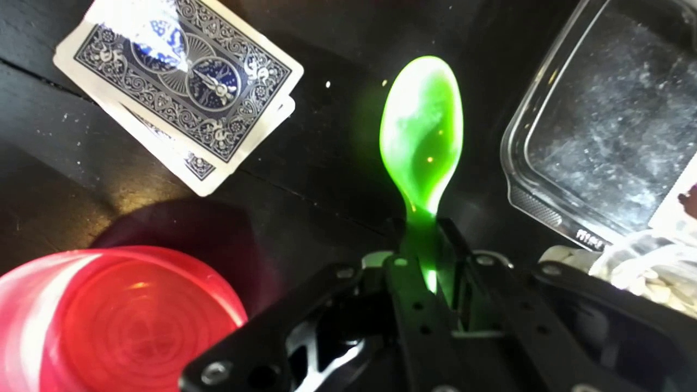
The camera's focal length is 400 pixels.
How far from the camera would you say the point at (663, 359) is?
The depth is 9.4 cm.
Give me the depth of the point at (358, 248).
21.2 cm or so.
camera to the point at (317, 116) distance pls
It's 19.6 cm away.
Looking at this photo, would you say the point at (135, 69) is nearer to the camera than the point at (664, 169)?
yes
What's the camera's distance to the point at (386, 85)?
The point at (386, 85) sits about 19.7 cm away.
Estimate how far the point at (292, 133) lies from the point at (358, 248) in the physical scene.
Straight line: 6.9 cm.
